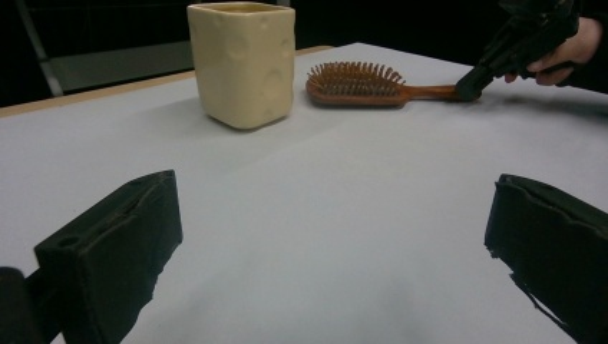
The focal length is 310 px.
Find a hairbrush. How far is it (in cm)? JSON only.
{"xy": [352, 83], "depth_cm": 39.0}
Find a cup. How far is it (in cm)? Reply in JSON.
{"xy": [241, 32], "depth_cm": 26.6}
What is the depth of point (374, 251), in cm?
19.6
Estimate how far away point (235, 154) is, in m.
0.286
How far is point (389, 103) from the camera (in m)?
0.388
